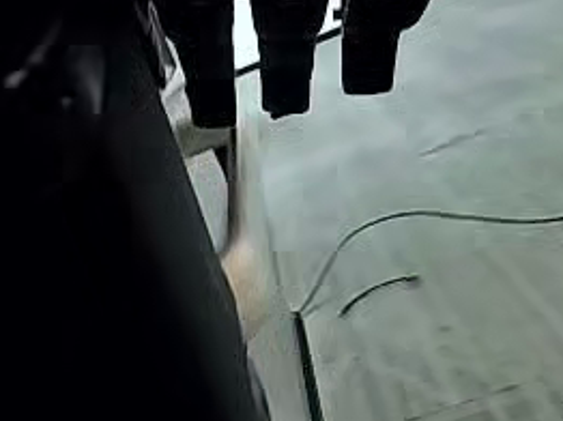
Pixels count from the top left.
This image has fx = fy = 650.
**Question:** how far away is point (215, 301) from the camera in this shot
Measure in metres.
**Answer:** 0.070 metres

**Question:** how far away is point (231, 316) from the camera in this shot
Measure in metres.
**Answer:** 0.074 metres

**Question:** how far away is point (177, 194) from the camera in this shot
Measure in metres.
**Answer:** 0.064 metres

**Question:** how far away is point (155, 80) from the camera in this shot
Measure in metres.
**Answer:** 0.064 metres

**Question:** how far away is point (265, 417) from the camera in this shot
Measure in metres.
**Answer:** 0.082 metres

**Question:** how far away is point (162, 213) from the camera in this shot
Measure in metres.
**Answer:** 0.062 metres

